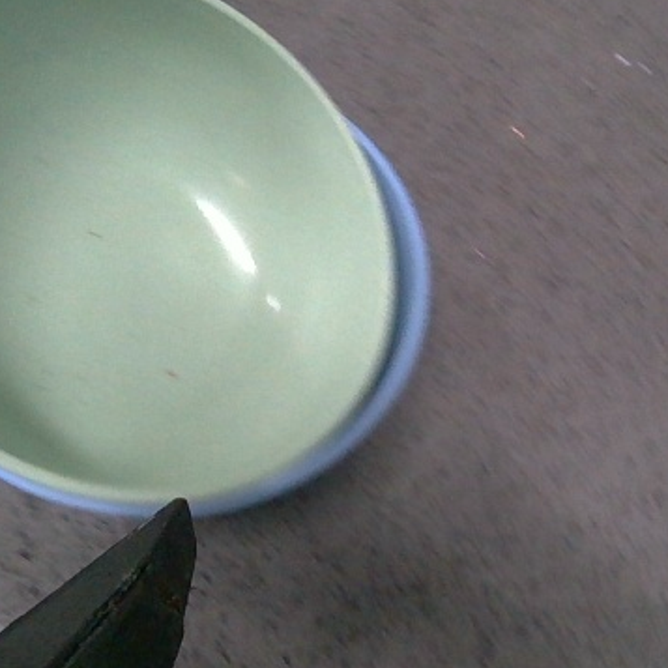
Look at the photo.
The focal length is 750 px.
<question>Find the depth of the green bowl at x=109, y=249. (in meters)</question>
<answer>0.231</answer>
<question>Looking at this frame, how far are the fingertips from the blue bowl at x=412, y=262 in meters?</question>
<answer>0.129</answer>
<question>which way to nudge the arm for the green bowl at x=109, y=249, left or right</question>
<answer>left</answer>
